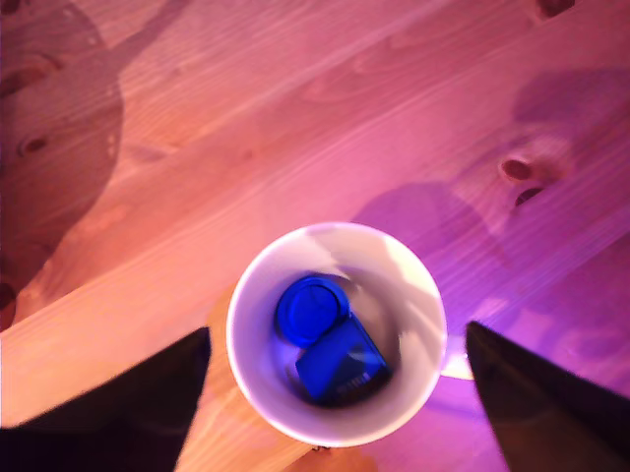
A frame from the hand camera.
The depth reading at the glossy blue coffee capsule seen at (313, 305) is 9 inches.
